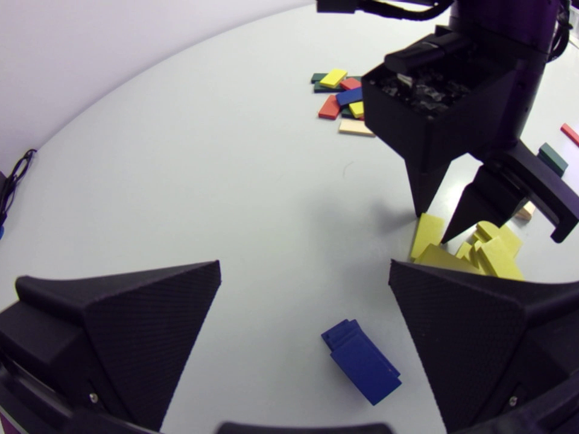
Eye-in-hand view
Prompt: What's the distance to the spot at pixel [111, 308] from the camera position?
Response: Looks like 4.9 centimetres.

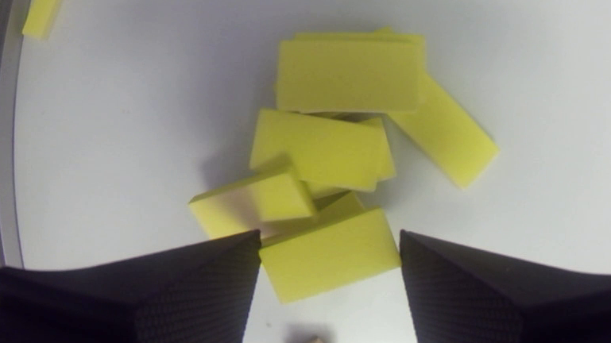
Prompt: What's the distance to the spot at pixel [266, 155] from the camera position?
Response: Looks like 11.8 centimetres.

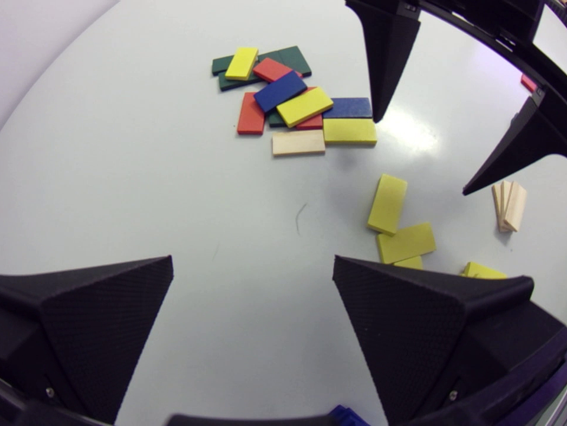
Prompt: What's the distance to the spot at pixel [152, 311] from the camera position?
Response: Looks like 8.7 centimetres.

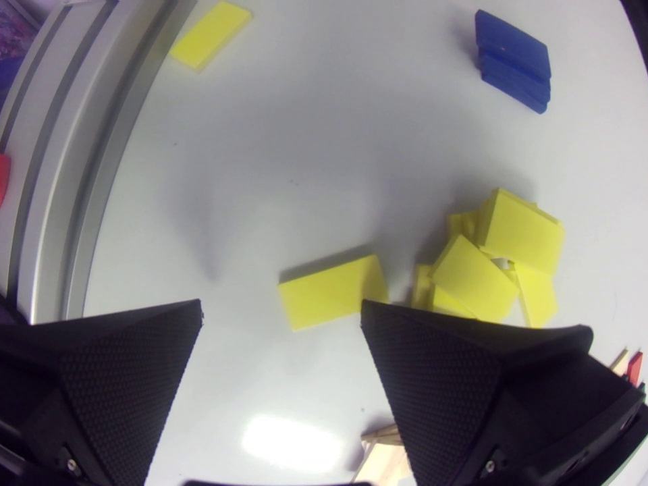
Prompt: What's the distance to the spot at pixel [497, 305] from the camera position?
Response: Looks like 11.0 centimetres.

